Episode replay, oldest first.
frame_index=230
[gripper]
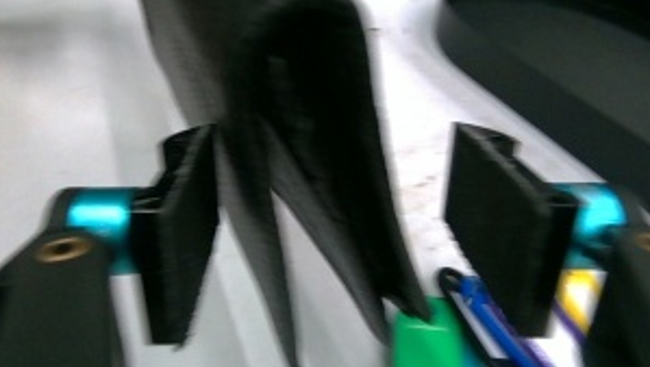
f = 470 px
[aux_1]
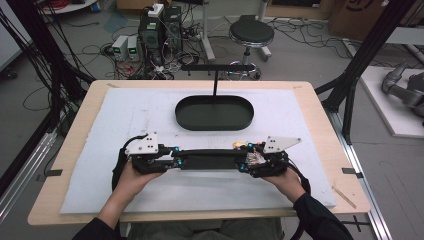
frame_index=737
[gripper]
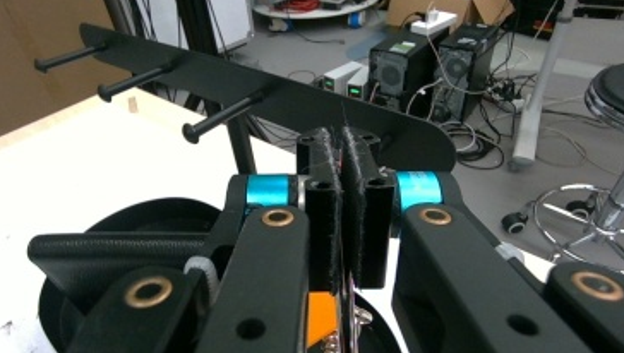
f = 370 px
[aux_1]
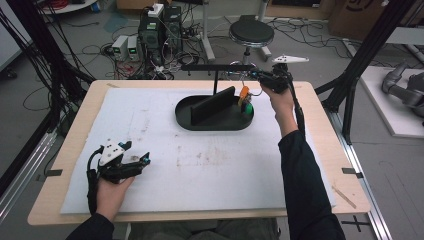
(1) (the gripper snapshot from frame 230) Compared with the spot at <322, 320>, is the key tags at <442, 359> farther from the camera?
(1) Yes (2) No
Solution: (2)
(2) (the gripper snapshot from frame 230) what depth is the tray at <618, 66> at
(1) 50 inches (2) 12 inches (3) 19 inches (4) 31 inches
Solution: (2)
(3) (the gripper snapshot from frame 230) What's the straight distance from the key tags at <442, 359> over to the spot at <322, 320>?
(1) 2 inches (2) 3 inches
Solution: (1)
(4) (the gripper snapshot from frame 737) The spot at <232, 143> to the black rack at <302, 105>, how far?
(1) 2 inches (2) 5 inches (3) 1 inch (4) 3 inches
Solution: (4)
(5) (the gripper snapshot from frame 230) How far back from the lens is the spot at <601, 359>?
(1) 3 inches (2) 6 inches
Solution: (1)
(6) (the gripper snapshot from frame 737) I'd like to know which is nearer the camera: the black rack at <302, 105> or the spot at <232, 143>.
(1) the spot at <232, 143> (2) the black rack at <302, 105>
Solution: (2)
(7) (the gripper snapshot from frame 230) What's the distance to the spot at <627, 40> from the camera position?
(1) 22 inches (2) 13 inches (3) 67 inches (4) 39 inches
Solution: (2)
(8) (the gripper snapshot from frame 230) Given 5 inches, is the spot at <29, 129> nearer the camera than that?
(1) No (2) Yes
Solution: (1)
